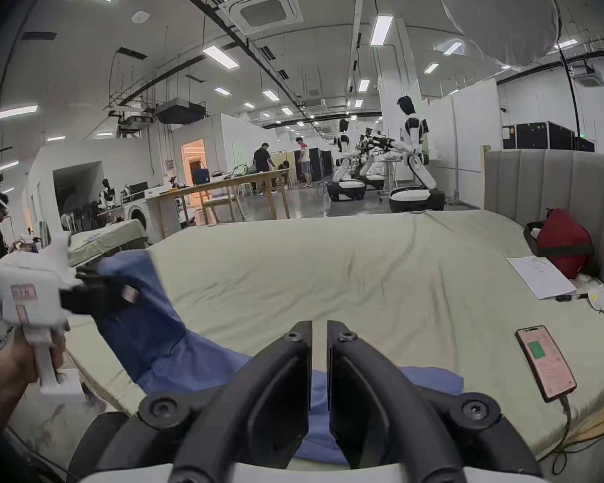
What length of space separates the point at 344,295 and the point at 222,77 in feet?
30.905

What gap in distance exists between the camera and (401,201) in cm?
228.6

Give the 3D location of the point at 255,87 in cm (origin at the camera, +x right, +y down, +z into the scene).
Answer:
(-206.8, -632.7, 721.6)

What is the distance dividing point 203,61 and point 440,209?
816.6cm

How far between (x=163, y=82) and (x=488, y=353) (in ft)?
30.664

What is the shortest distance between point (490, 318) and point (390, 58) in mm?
6705

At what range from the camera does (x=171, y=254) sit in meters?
0.934

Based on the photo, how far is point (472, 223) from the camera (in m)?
0.743

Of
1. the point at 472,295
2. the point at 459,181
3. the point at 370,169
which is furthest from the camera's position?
the point at 370,169

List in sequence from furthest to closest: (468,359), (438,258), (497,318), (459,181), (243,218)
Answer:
(243,218)
(459,181)
(438,258)
(497,318)
(468,359)

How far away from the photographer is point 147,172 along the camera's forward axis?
627.4cm

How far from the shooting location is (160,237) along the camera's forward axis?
8.043ft

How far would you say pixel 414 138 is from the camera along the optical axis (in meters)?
1.983

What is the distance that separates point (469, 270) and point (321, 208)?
3249 millimetres

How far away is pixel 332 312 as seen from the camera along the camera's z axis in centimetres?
42.2

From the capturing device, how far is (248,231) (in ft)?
3.657

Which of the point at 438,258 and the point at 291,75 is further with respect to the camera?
the point at 291,75

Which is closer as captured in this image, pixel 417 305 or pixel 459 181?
pixel 417 305

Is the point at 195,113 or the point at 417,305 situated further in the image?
the point at 195,113

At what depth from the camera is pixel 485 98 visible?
1.521 metres

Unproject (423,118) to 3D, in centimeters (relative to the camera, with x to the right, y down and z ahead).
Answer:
(138.7, -143.5, 193.2)

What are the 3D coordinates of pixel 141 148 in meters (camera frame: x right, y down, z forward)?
(-5.936, -3.285, 5.877)

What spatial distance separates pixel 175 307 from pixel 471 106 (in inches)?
137.85
